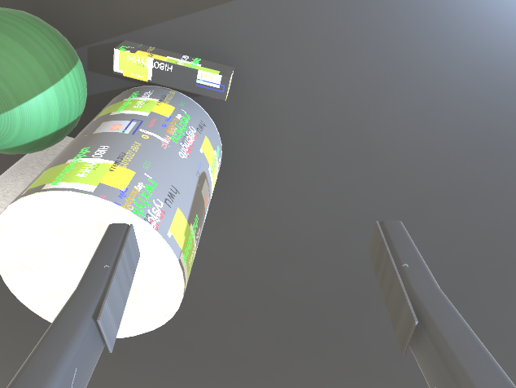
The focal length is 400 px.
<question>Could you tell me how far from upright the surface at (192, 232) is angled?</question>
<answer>Approx. 0°.</answer>
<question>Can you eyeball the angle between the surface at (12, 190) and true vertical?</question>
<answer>Approx. 0°.</answer>
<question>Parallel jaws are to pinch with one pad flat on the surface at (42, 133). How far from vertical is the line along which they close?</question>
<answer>Approx. 50°.</answer>
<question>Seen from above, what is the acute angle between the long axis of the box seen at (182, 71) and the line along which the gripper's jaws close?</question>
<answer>Approx. 14°.</answer>
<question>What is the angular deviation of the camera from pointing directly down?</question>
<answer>Approx. 34°.</answer>
